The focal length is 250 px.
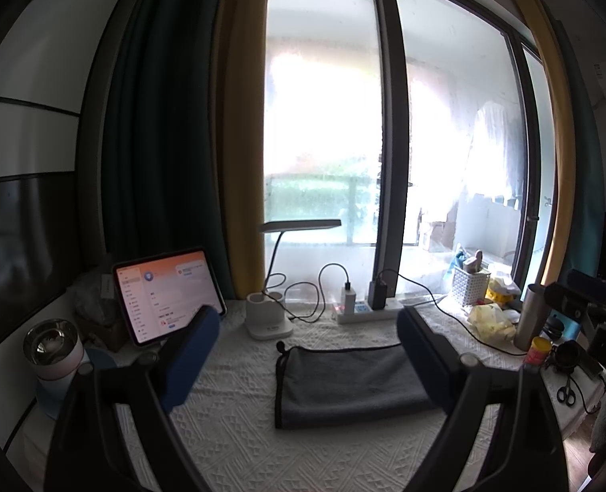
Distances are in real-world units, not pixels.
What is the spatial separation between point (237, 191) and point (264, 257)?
7.14 inches

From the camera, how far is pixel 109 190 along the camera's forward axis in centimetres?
45.2

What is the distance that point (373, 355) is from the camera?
0.45m

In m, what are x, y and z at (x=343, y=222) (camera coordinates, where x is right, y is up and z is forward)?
(0.128, 0.075, 0.758)

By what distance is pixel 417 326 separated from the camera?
9.0 centimetres

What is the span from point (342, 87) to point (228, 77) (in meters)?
0.37

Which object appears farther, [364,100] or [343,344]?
[364,100]

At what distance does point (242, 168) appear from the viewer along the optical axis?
527 millimetres

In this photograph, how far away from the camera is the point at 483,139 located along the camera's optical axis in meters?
0.72

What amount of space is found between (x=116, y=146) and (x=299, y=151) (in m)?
0.51

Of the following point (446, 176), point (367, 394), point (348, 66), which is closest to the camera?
point (367, 394)

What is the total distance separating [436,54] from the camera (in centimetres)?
60.1

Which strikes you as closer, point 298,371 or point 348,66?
point 298,371

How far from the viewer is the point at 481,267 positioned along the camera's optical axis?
2.024 ft

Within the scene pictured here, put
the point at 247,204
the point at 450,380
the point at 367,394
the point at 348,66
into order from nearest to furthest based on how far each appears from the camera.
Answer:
the point at 450,380
the point at 367,394
the point at 247,204
the point at 348,66

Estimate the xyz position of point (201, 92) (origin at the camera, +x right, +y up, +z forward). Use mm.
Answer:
(-222, 332, 422)

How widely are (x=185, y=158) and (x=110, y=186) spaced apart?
0.22 m

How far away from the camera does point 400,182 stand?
0.70 m

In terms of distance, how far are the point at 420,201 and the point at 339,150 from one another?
322 millimetres

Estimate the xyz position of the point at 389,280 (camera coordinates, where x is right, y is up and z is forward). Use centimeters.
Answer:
(29.2, -11.7, 78.3)

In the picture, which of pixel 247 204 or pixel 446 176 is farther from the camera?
pixel 446 176

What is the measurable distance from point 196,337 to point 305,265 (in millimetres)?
692

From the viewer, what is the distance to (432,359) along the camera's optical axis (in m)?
0.07
